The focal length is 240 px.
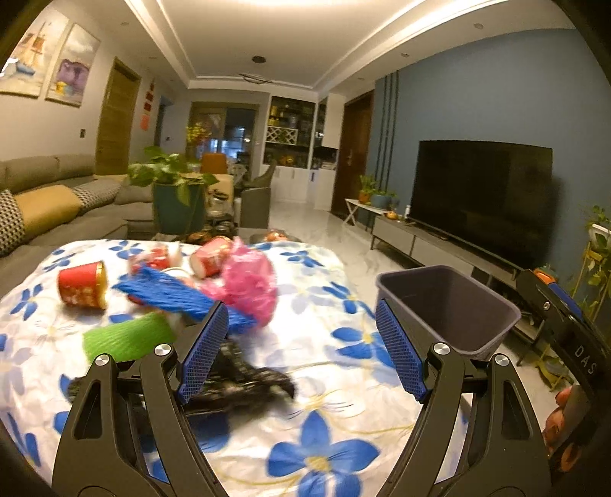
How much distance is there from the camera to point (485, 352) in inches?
8.09

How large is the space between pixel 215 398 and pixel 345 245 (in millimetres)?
2509

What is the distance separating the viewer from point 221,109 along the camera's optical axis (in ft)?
13.748

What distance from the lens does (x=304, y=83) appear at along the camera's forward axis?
400.9cm

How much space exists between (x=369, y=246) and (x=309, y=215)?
156.4 centimetres

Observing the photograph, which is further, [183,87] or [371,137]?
[183,87]

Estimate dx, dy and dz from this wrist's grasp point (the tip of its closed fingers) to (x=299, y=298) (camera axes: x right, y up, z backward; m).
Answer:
(-0.004, -0.046, -0.216)

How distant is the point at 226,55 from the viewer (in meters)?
2.717

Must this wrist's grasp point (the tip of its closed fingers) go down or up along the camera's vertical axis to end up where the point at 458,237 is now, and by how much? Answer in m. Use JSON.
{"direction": "up", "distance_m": 0.092}

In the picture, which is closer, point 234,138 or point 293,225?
point 293,225

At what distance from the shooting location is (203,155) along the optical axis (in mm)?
2787

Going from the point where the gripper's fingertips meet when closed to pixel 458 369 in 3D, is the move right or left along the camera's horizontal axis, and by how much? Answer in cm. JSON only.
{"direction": "right", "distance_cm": 5.1}

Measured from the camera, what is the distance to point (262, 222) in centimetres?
228.0

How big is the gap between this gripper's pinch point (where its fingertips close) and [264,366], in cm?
13.7

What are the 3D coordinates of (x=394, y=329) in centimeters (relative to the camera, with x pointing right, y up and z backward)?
(3.8, -3.5, -8.6)

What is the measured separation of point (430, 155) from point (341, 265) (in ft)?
6.430

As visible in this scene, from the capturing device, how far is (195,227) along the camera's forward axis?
66.0cm

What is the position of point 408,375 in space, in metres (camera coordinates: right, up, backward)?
(0.038, -0.047, -0.068)

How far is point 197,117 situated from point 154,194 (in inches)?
187.51

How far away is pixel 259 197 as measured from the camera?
7.136 ft

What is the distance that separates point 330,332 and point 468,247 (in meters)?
1.861

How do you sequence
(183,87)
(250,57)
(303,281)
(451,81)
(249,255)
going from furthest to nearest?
(183,87) → (250,57) → (451,81) → (303,281) → (249,255)

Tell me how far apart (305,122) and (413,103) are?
2.948 meters

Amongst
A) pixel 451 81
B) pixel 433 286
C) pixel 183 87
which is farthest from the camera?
pixel 183 87

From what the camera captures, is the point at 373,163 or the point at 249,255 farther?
the point at 373,163

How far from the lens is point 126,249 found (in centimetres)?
43.9

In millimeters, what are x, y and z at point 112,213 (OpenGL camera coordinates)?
(-1431, 230, -1311)
